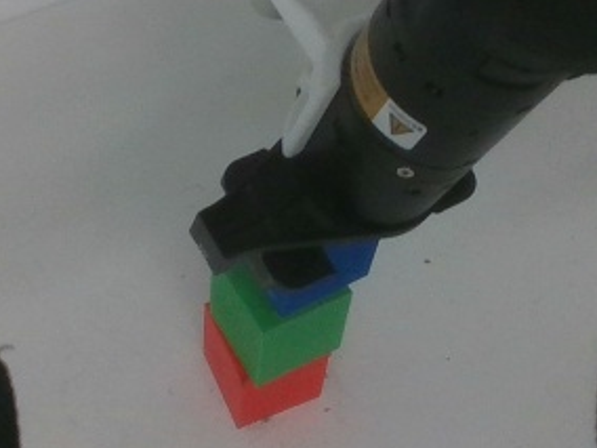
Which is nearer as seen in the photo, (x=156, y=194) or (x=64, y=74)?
(x=156, y=194)

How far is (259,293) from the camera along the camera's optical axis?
1.464ft

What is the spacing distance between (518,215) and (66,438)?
0.999 ft

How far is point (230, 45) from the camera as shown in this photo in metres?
0.69

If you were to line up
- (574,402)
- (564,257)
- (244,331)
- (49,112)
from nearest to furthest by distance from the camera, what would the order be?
(244,331) < (574,402) < (564,257) < (49,112)

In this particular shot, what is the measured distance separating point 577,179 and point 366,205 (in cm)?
33.4

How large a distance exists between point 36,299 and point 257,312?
17.2cm

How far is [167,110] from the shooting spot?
650mm

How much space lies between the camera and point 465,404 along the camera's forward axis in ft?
1.72

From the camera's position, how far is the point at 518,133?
25.69 inches

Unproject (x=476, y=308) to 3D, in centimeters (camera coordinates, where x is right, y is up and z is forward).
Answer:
(10.4, -4.9, 56.4)

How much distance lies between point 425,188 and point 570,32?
0.11 meters

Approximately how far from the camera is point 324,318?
17.98 inches

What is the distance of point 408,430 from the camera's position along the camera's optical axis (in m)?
0.52

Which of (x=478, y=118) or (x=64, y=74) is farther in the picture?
(x=64, y=74)

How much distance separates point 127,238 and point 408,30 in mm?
352

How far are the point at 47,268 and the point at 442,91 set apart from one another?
1.186ft

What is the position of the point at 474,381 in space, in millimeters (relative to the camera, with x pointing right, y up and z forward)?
(97, -87, 534)

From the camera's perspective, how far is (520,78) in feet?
0.82

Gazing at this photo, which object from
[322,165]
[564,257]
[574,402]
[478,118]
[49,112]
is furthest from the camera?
[49,112]

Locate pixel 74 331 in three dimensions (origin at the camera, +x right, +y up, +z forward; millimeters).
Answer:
(-127, -61, 542)

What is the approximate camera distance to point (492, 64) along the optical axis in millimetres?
246

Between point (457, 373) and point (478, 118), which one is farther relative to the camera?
point (457, 373)
